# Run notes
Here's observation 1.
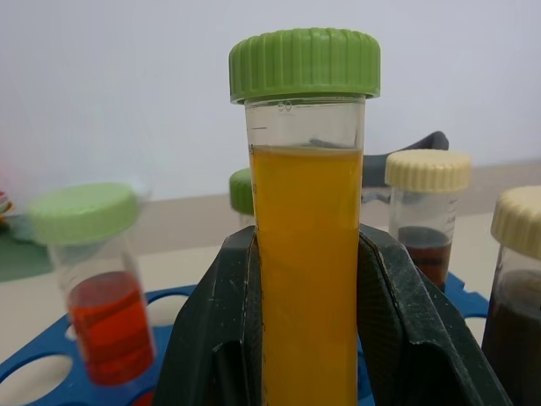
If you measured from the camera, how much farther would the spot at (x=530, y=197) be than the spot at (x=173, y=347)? 0.038 meters.
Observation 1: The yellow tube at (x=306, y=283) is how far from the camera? 0.080 meters.
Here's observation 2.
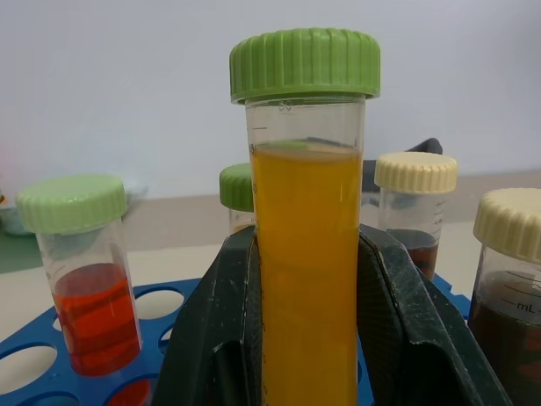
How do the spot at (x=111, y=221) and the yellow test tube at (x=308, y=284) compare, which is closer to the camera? The yellow test tube at (x=308, y=284).
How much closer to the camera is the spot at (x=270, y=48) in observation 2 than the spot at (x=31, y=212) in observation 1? 0.040 meters.
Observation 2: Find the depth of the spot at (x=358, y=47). 0.070 meters.
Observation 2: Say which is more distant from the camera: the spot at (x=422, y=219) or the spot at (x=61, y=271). The spot at (x=422, y=219).
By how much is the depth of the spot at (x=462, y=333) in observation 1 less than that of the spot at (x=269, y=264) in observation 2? 0.023 meters.
